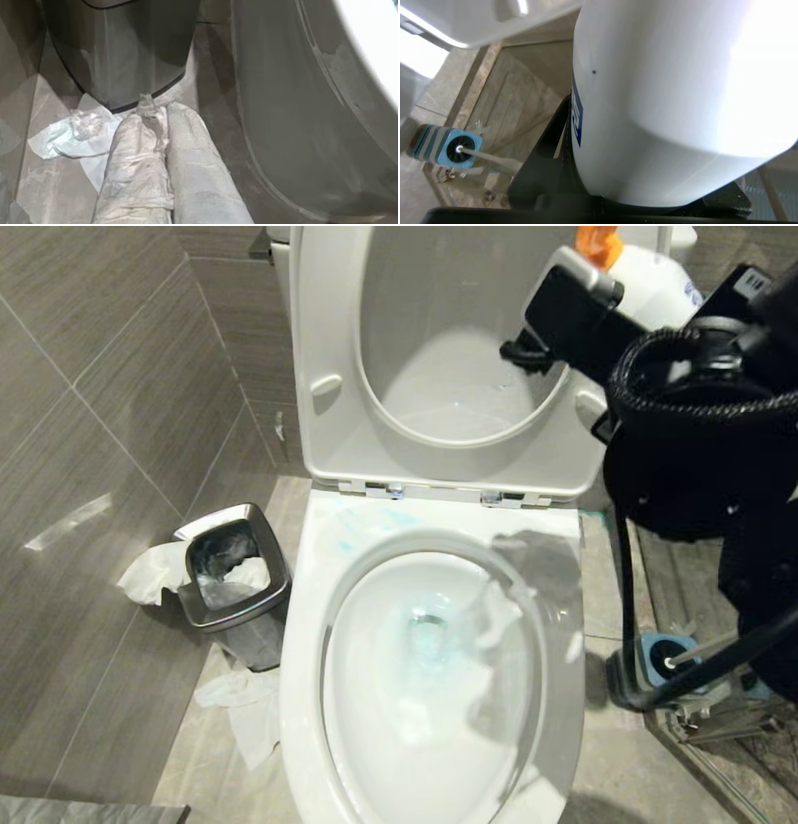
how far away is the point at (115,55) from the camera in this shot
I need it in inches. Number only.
25.8

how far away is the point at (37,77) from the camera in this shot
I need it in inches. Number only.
32.1

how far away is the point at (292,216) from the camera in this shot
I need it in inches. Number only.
30.9

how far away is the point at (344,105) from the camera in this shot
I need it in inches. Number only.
17.4

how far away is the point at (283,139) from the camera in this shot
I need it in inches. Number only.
29.1

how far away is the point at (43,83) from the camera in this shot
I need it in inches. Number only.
32.1

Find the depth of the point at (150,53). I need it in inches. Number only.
27.0

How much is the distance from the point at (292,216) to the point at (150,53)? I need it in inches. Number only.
13.2

